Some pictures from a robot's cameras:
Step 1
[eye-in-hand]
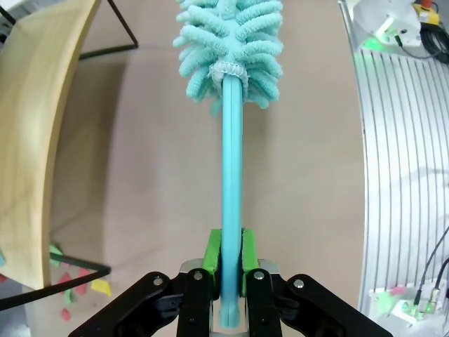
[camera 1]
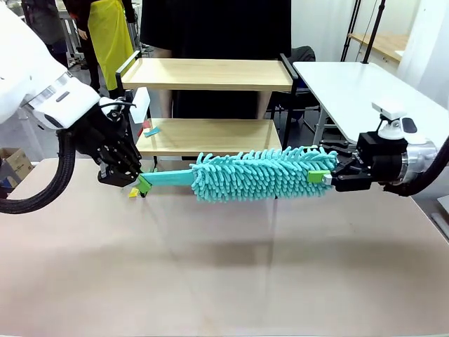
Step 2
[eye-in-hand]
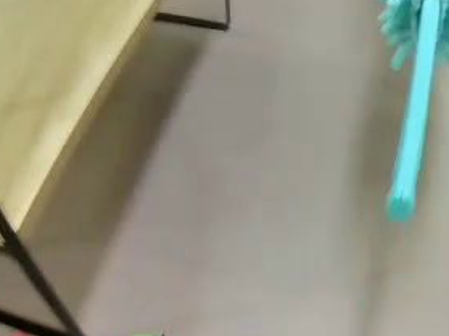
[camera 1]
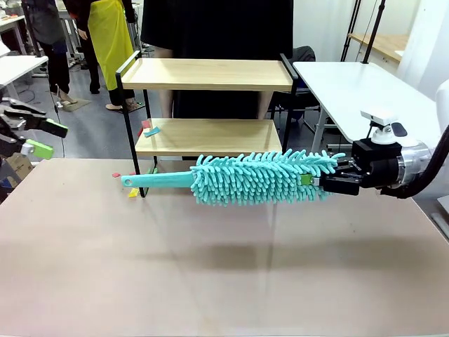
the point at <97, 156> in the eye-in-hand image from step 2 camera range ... 0.566 metres
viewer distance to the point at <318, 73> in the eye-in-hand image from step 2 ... 0.621 metres
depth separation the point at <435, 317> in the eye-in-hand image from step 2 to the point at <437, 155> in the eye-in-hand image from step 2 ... 0.102 metres
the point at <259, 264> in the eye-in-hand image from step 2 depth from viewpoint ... 0.486 metres
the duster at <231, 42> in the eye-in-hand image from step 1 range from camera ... 0.115 metres
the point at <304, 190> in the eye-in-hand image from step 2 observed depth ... 0.529 metres
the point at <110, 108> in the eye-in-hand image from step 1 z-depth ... 0.406 metres
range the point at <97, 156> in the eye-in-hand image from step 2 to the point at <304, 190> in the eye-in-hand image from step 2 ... 0.204 metres
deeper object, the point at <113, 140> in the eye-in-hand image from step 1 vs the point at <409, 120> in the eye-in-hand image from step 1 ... the point at <409, 120> in the eye-in-hand image from step 1
